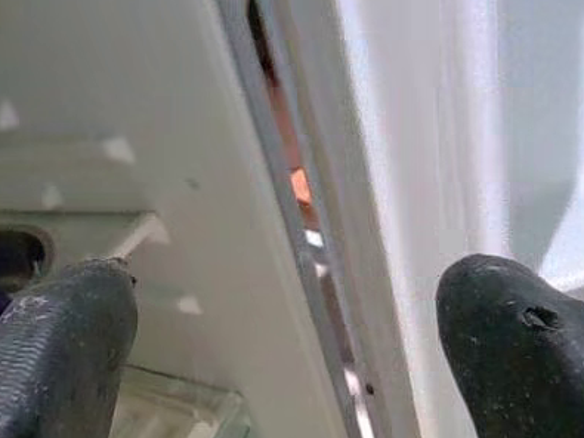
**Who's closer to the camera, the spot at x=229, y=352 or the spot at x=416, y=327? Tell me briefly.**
The spot at x=416, y=327, by the look of it.

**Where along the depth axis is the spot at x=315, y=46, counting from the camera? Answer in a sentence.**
The depth is 28.7 cm.

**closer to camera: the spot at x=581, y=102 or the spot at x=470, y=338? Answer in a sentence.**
I'd say the spot at x=470, y=338.

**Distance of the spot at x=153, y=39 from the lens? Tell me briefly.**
Around 31.6 cm.

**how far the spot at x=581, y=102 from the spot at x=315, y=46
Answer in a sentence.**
The distance is about 15.3 cm.

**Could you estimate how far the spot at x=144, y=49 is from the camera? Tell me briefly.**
Around 32.1 cm.

